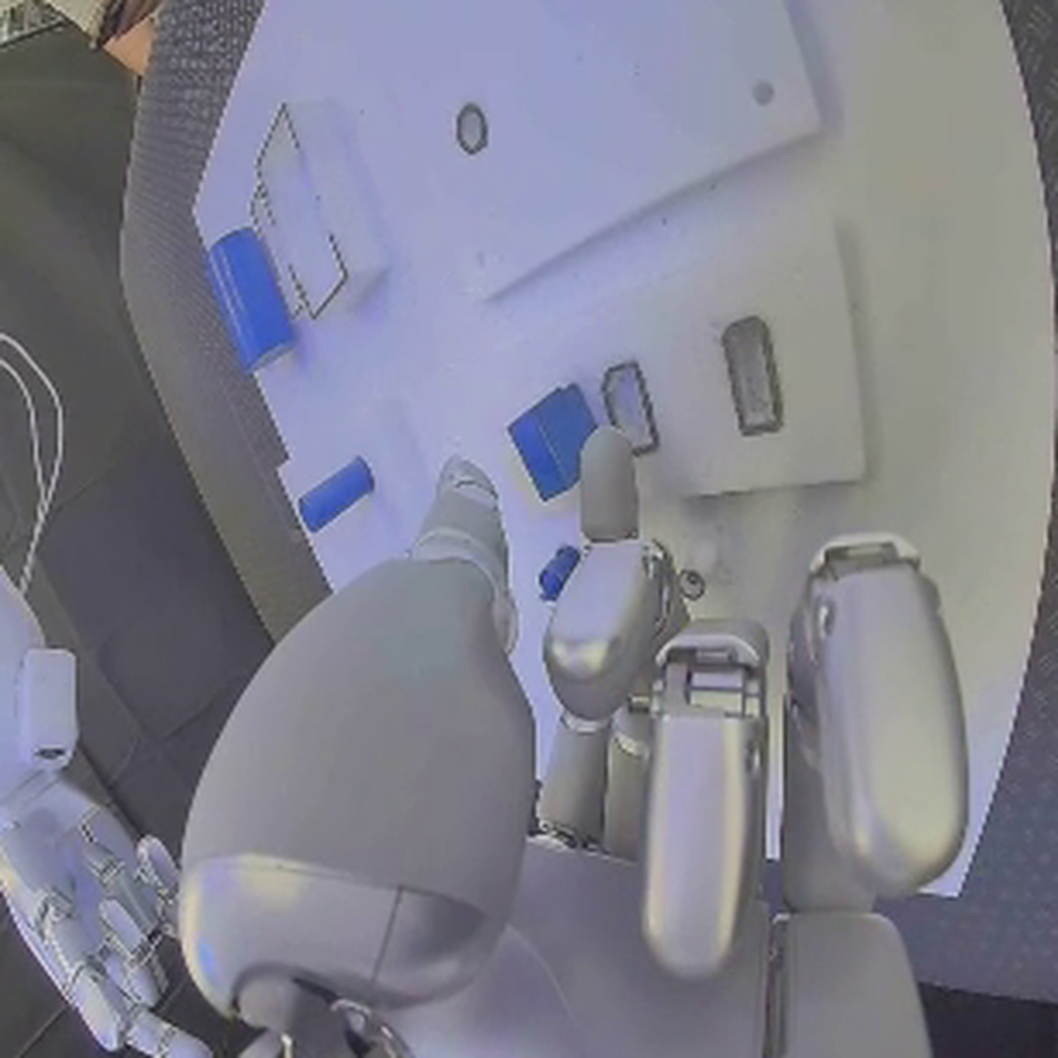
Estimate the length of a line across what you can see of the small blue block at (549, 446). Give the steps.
True size ≈ 2.2 cm
Edges: (524, 459), (592, 425)
Size in the image = √((592 - 524)² + (459 - 425)²) = 76 px
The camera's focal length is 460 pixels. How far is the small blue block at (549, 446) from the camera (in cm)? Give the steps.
Distance = focal length · true size / size in the image = 460 · 2.2 / 76 = 13.3 cm
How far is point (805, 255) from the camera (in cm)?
8.2
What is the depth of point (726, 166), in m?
0.083
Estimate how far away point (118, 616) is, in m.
0.759
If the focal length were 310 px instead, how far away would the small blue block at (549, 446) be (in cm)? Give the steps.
Distance = focal length · true size / size in the image = 310 · 2.2 / 76 = 9.0 cm
